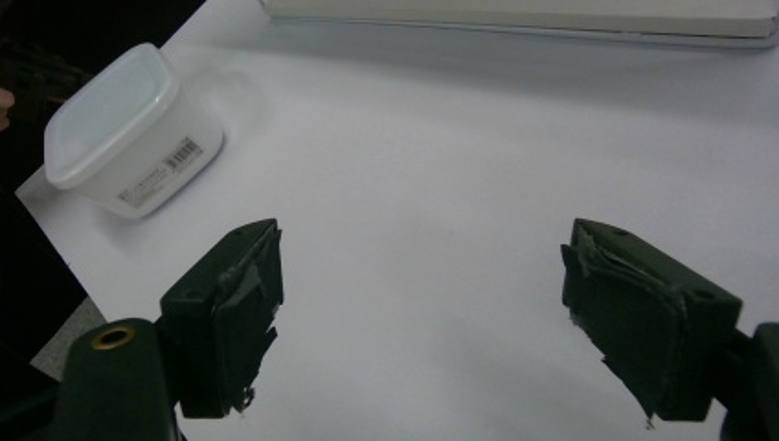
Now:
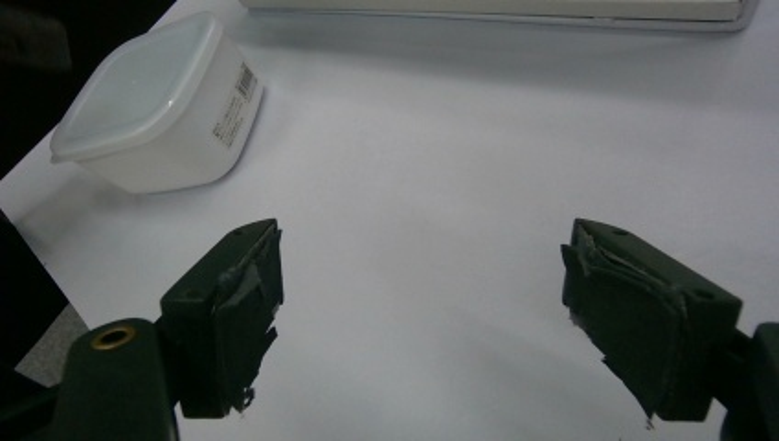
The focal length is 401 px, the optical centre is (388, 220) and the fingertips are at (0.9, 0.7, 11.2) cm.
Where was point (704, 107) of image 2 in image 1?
[734, 123]
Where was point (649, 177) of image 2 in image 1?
[672, 189]
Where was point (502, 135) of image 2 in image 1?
[514, 143]
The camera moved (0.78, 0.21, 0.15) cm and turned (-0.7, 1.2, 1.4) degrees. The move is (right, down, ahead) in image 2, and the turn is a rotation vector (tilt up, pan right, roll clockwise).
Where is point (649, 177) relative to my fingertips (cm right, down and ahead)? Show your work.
Match in image 1: (672, 189)
Lens distortion: small, but there's too little parallax to triangulate reliably
Estimated depth ≈ 16.7 cm
Right of the camera = (x - centre x) * depth / focal length = (649 - 388) * 16.7 / 401 = 10.9 cm
Down from the camera = (y - centre y) * depth / focal length = (177 - 220) * 16.7 / 401 = -1.8 cm
Offset = (right, down, depth) - fingertips = (10.9, -1.8, 16.7) - (0.9, 0.7, 11.2) = (10.0, -2.5, 5.5) cm
Is that point where the fingertips would close? no
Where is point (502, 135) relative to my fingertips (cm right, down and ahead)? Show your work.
Match in image 1: (514, 143)
Lens distortion: small
With the camera's turn undone = (514, 143) rotated by (0.7, -1.2, -1.4) degrees = (503, 135)
Parallax in x = 503 - 502 = 1 px, too small to triangulate
Estimated depth ≈ 20.7 cm
Right of the camera = (x - centre x) * depth / focal length = (502 - 388) * 20.7 / 401 = 5.9 cm
Down from the camera = (y - centre y) * depth / focal length = (135 - 220) * 20.7 / 401 = -4.4 cm
Offset = (right, down, depth) - fingertips = (5.9, -4.4, 20.7) - (0.9, 0.7, 11.2) = (5.0, -5.1, 9.5) cm
Is that point where the fingertips would close? no
